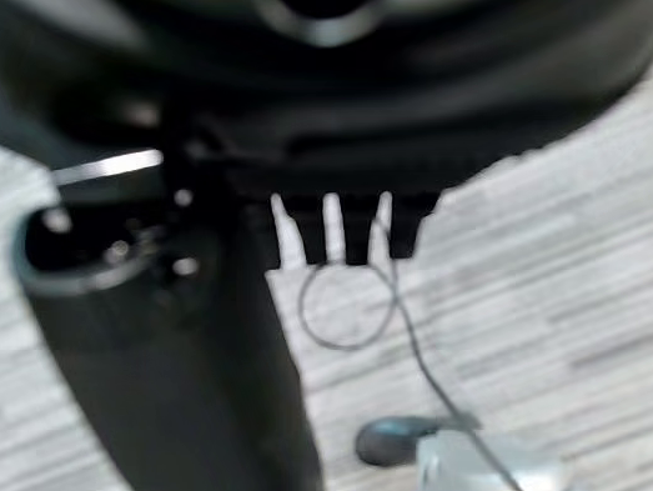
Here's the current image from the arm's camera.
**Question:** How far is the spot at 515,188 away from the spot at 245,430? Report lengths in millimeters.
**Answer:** 617

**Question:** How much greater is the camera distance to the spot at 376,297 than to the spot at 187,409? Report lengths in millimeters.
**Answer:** 531

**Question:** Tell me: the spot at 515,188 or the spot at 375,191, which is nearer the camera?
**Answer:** spot at 375,191

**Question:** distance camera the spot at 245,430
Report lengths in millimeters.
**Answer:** 69

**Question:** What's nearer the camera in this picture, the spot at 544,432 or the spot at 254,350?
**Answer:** spot at 254,350

